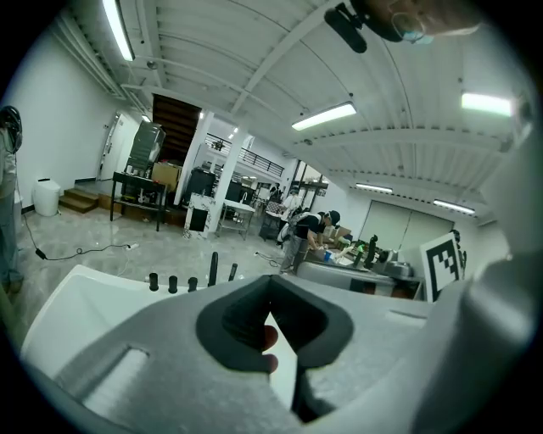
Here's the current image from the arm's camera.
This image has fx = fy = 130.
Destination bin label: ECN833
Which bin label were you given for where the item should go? The item should go to the bin labelled ECN833.
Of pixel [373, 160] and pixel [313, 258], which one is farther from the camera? Pixel [373, 160]
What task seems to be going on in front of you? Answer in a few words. Handling something at a white basin
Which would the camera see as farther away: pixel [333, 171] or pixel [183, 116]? Pixel [333, 171]
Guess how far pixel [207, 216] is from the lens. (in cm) Around 224 centimeters
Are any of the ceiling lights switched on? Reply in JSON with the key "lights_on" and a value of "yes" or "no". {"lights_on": "yes"}
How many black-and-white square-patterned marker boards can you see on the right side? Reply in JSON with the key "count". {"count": 1}
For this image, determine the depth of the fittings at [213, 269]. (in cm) Around 57 centimeters
